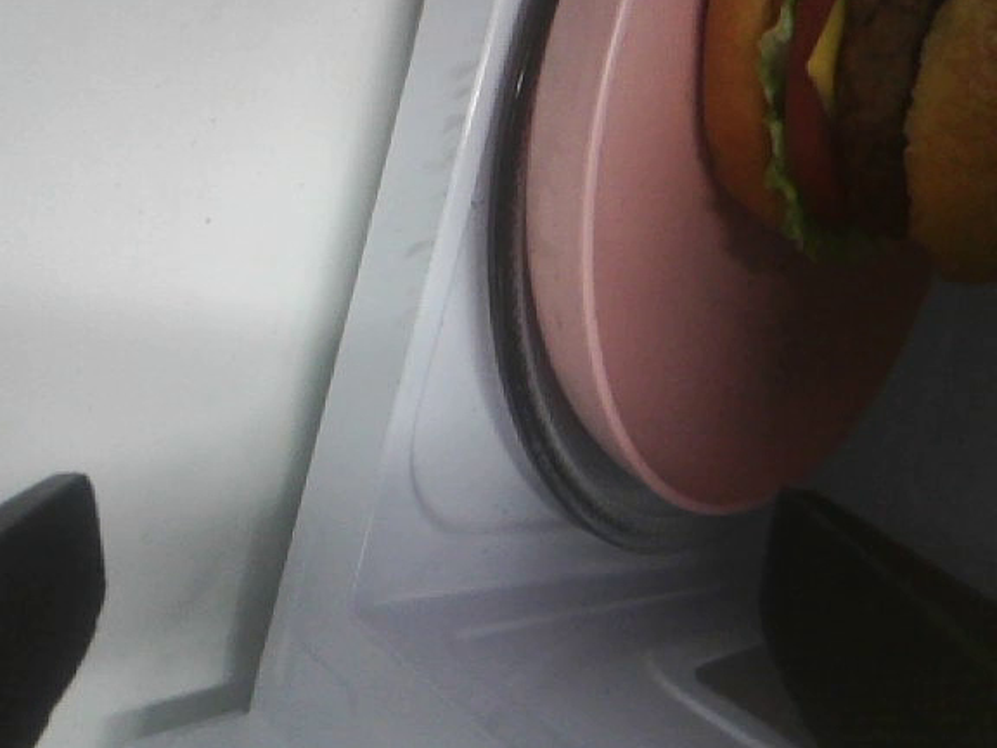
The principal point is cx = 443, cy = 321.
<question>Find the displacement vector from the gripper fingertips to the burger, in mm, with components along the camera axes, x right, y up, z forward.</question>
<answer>(98, 90, 91)</answer>
